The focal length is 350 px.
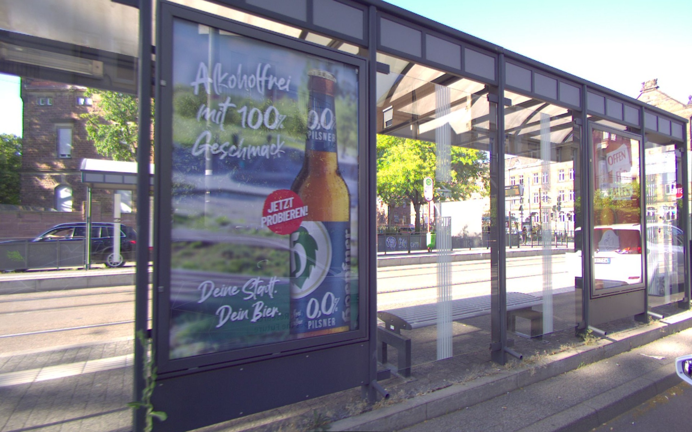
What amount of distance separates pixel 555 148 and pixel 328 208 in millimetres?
6127

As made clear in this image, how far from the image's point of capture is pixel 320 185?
90.9 inches

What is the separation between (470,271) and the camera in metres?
11.3

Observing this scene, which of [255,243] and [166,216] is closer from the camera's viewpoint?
[166,216]

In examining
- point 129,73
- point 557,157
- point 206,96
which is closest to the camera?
point 129,73

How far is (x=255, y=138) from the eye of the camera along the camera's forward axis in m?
2.10

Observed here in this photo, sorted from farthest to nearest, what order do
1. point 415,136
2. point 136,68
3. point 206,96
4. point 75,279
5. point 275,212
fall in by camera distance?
1. point 75,279
2. point 415,136
3. point 275,212
4. point 206,96
5. point 136,68

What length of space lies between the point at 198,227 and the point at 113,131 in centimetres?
2525

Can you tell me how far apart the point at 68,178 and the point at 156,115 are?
35.4 meters

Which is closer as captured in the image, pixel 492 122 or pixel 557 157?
pixel 492 122

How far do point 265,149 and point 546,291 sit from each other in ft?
18.8

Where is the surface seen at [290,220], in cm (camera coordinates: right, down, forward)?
(-36, 1, 221)

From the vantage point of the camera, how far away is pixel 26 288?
836 centimetres

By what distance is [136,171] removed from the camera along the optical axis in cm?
174

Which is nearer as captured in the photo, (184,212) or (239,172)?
(184,212)

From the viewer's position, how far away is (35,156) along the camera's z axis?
29169 mm

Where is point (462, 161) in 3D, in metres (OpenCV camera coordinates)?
(10.08, -4.90, 31.39)

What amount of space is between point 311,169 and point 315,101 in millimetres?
427

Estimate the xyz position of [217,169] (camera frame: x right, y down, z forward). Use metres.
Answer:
(-0.74, -0.27, 2.01)

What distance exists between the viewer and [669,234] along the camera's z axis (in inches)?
231

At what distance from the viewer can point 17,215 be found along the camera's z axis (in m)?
17.1

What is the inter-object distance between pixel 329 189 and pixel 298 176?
0.22m

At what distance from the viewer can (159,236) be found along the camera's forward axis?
5.79 feet
